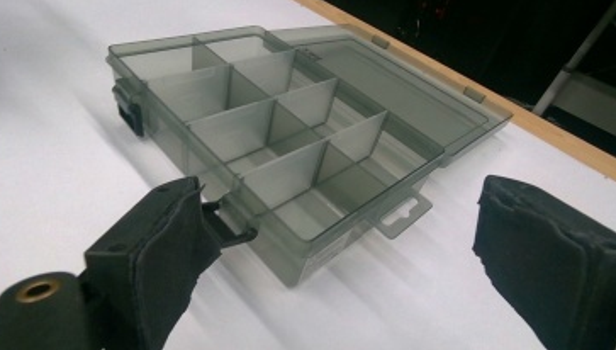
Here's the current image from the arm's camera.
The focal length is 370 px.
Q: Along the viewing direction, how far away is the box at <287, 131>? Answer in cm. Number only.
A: 24.2
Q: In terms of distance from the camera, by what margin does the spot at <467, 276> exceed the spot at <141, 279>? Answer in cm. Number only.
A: 15.9
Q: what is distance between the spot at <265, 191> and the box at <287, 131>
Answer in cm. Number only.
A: 5.4
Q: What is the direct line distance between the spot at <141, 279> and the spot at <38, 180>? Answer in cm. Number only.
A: 19.1
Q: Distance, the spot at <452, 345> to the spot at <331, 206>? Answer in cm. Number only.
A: 10.0
